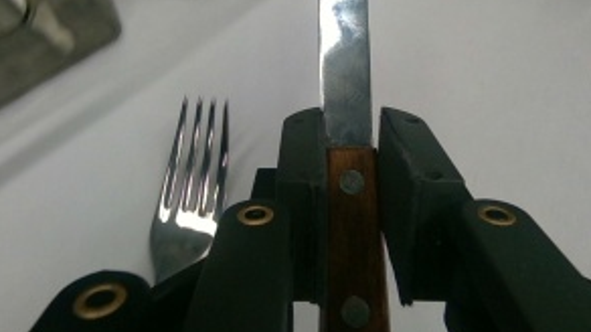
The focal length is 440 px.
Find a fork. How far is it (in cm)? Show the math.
Position in the image: (191, 203)
Edge pixels: (163, 185), (222, 200)
Size in pixels = sqrt((222 - 163)**2 + (200 - 185)**2) = 61 px
Real size ~ 2.3 cm
Distance from the camera = focal length * real size / size in pixels = 440 * 2.3 / 61 = 16.6 cm
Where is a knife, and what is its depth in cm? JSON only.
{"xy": [355, 310], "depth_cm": 8.0}
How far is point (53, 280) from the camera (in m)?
0.144
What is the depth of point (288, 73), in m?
0.206
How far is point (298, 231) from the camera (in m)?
0.078
